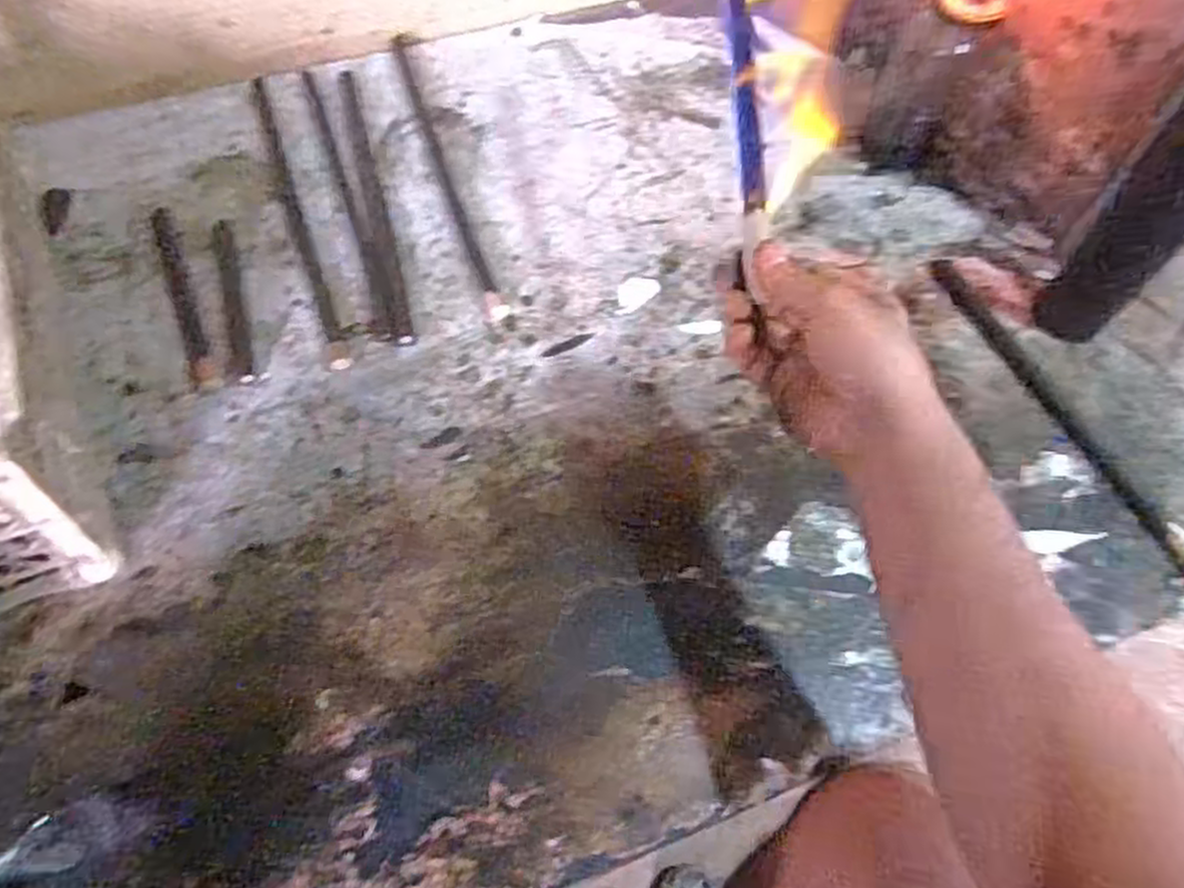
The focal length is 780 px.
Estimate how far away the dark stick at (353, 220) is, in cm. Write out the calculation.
Opposite edges: (311, 72), (387, 338)
Actual size ≈ 23.8 cm
Size in pixels = √((387 − 311)² + (338 − 72)²) = 277 px
Depth = focal length × actual size ÷ size in pixels = 780 × 23.8 ÷ 277 = 67.0 cm
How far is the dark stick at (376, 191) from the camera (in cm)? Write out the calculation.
Opposite edges: (352, 72), (400, 344)
Actual size ≈ 23.9 cm
Size in pixels = √((400 − 352)² + (344 − 72)²) = 276 px
Depth = focal length × actual size ÷ size in pixels = 780 × 23.9 ÷ 276 = 67.5 cm
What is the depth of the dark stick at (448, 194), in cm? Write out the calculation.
Opposite edges: (397, 36), (501, 323)
Actual size ≈ 26.8 cm
Size in pixels = √((501 − 397)² + (323 − 36)²) = 305 px
Depth = focal length × actual size ÷ size in pixels = 780 × 26.8 ÷ 305 = 68.5 cm
